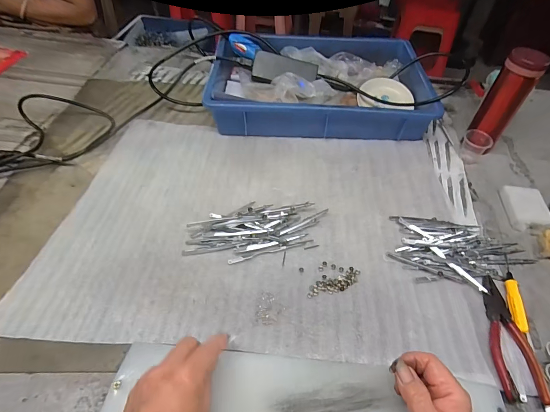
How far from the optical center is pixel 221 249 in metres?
0.444

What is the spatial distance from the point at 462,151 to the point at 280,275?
0.433 meters

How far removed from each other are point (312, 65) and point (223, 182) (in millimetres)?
296

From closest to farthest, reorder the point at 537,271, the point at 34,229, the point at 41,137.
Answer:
the point at 537,271, the point at 34,229, the point at 41,137

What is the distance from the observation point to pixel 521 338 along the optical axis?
342mm

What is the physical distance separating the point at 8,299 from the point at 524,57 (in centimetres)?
77.5

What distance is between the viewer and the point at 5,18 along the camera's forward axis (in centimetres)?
88.8

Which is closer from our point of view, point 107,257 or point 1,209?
point 107,257

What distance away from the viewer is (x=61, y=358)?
14.21 inches

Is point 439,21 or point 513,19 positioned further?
point 513,19

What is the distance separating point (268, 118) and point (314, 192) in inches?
6.43

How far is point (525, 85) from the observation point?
46.7cm

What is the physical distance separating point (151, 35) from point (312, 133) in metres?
0.822

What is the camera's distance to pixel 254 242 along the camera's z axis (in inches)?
17.69

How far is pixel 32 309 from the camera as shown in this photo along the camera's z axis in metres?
0.396

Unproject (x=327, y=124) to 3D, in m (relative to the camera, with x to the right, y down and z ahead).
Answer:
(0.097, -0.148, 0.564)

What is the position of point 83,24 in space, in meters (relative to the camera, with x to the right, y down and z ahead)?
(-0.546, -0.524, 0.981)

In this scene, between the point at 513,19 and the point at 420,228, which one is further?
the point at 513,19

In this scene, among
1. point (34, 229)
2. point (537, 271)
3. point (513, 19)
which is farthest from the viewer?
point (513, 19)

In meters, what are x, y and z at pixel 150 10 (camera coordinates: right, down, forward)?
(-0.730, -1.173, 1.986)

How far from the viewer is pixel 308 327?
376 millimetres

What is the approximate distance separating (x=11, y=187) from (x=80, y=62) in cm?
36.5

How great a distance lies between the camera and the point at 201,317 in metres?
0.387
